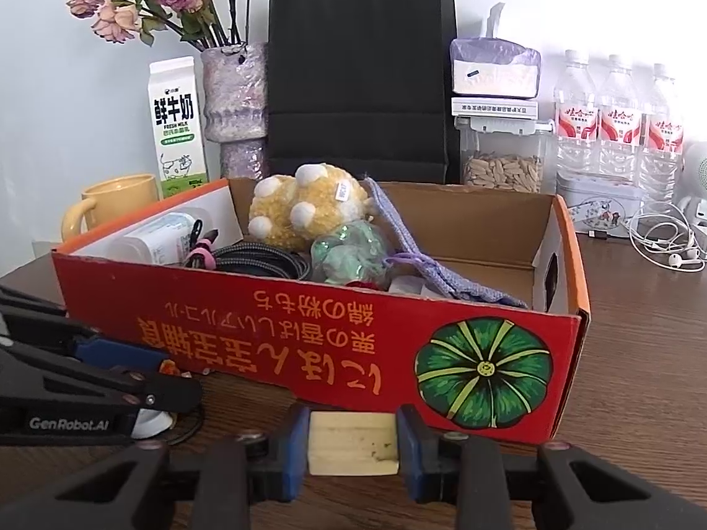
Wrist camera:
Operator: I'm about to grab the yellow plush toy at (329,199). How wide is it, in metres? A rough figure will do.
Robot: ~0.05 metres.
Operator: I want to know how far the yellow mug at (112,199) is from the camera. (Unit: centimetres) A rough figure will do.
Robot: ~45 centimetres.
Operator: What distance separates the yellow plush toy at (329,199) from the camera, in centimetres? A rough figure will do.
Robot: ~31 centimetres.
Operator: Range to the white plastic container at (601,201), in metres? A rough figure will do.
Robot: ~0.47 metres.
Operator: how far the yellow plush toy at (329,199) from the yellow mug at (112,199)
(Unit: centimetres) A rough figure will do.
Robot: ~29 centimetres.
